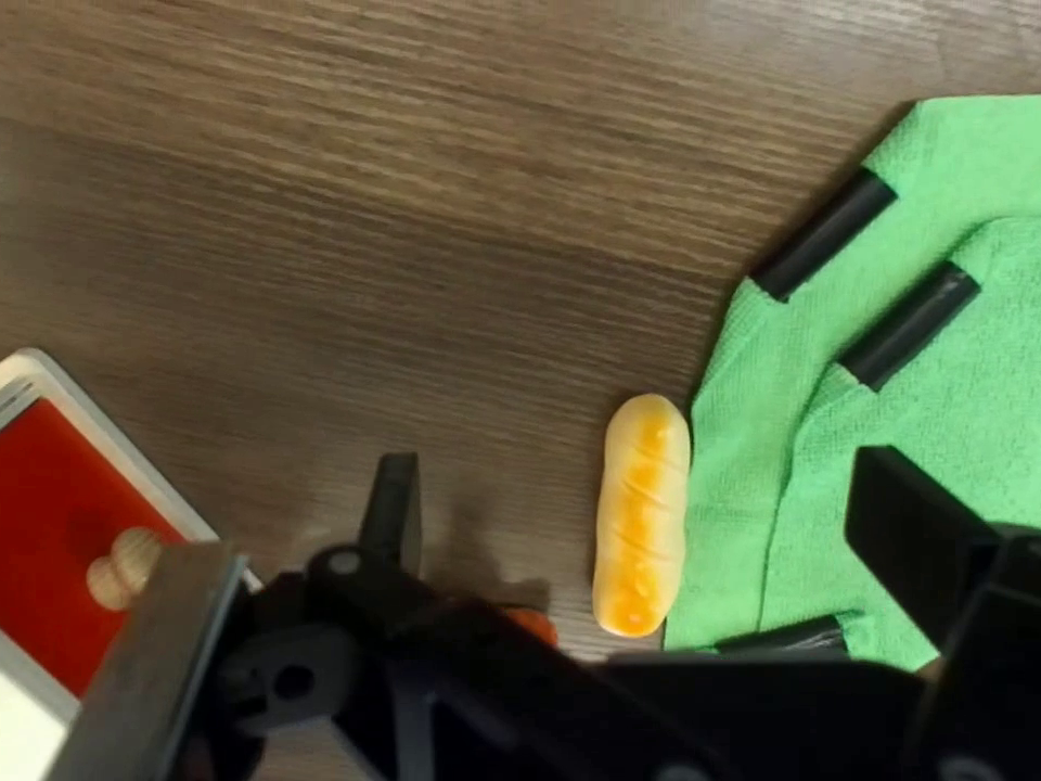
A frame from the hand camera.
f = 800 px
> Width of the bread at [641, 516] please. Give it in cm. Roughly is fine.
About 3 cm.
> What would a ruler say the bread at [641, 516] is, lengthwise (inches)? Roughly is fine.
About 4 in.
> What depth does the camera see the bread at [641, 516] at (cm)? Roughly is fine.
About 29 cm.
